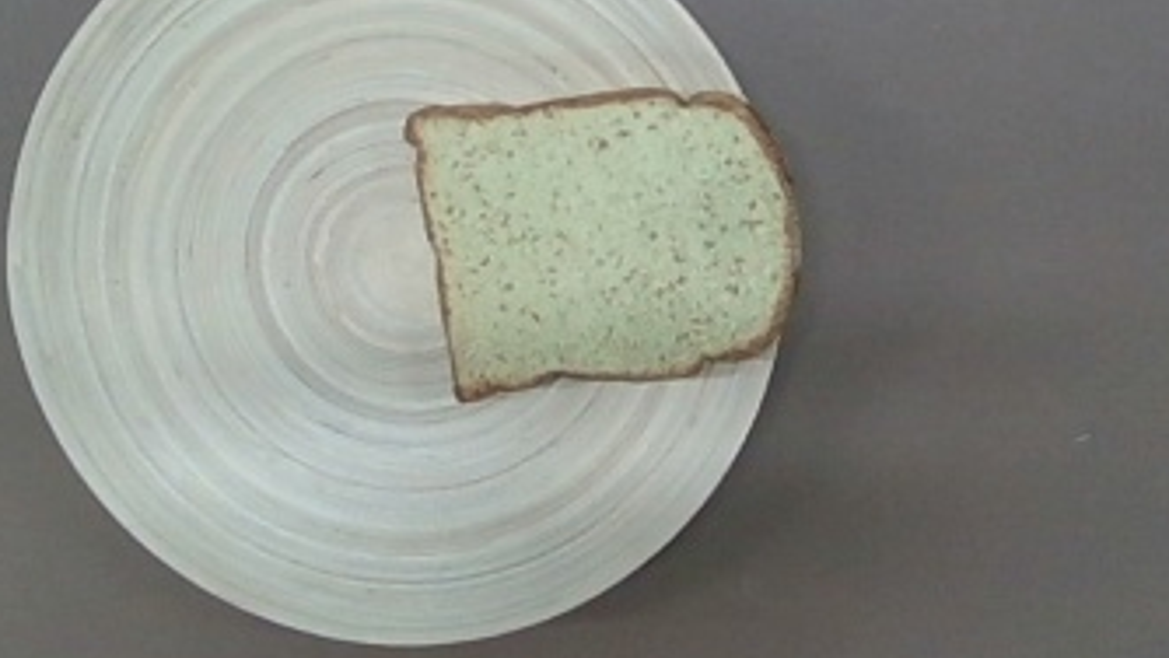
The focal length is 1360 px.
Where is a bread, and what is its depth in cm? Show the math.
Position in the image: (610, 229)
Edges: (435, 255), (796, 214)
Span in pixels = sqrt((796 - 435)**2 + (255 - 214)**2) = 363 px
Real span ~ 14.1 cm
Distance from the camera = focal length * real span / span in pixels = 1360 * 14.1 / 363 = 52.8 cm
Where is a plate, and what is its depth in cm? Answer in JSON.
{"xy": [222, 264], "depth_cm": 54.8}
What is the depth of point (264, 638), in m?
0.581
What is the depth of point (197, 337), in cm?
54.9
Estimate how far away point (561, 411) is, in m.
0.544
